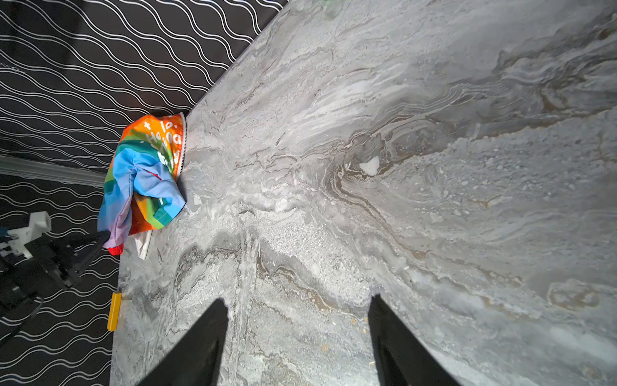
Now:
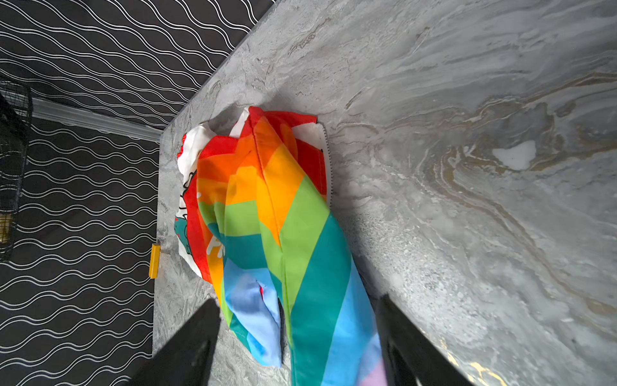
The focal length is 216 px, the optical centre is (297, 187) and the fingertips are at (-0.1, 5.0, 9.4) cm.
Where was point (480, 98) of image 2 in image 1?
[350, 133]
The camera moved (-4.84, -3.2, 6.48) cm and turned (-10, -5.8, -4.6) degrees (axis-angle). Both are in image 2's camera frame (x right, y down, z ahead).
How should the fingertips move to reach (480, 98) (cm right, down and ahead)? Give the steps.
Match in image 1: (350, 133)
Lens distortion: small
Corrected for the turn = (350, 133) rotated by (10, 5.8, 4.6) degrees = (384, 94)
Parallax in x = 384 - 480 = -96 px
Pixels from centre = 384 - 297 = 87 px
Depth = (focal length · move right - pixels from centre · move ahead) / parallax = (216 · (-4.84) - 87 · 6.48) / (-96) = (-1045.44 - 563.76) / (-96) = -1609.2 / (-96) = 16.8 cm
Right of the camera ≈ 14.3 cm
Down from the camera ≈ -6.5 cm
Offset = (right, down, depth) - fingertips = (14.3, -6.5, 16.8) - (-0.1, 5.0, 9.4) = (14.4, -11.5, 7.4) cm
Between the fingers? no
